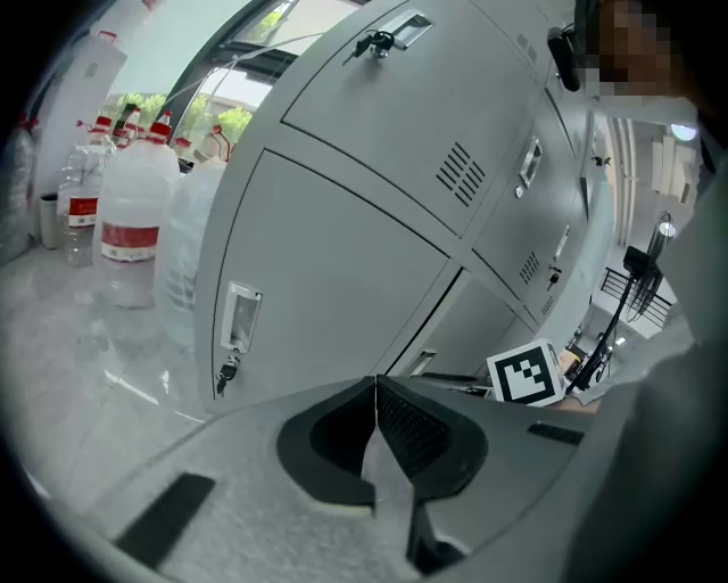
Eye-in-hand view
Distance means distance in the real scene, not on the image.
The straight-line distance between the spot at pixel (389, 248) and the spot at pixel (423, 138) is 138 millimeters.
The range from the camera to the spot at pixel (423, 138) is 152 millimeters.
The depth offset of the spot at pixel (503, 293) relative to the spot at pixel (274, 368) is 69 millimeters.
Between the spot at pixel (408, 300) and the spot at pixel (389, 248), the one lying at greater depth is the spot at pixel (408, 300).
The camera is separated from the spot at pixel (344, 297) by 214 millimeters.
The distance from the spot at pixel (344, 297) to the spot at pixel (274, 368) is 161 millimeters.
